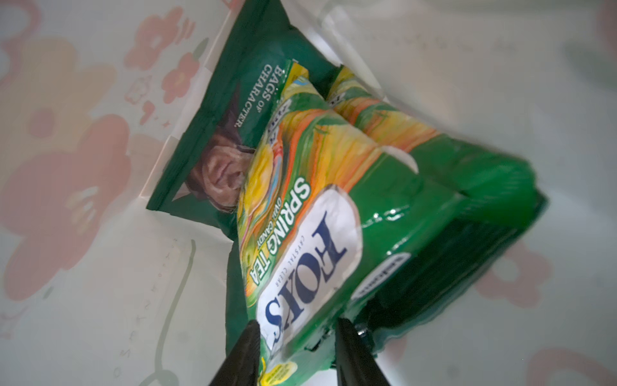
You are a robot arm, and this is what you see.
For the tool tip to get to the bag at <339, 213>, move it 17 millimeters right, 48 millimeters up and 10 millimeters forward.
